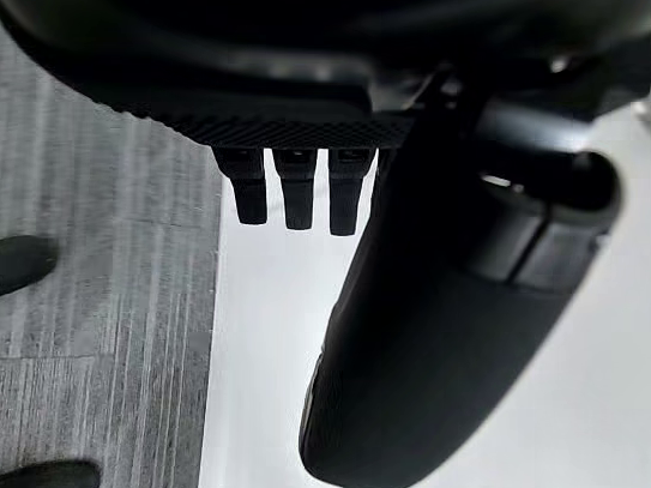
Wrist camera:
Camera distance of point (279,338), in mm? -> ~448 millimeters
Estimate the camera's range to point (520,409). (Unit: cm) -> ~21 centimeters
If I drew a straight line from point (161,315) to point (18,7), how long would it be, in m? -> ~0.60 meters
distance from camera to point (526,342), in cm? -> ~5 centimeters
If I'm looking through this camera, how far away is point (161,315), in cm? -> ~58 centimeters
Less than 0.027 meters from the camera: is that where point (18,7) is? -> no
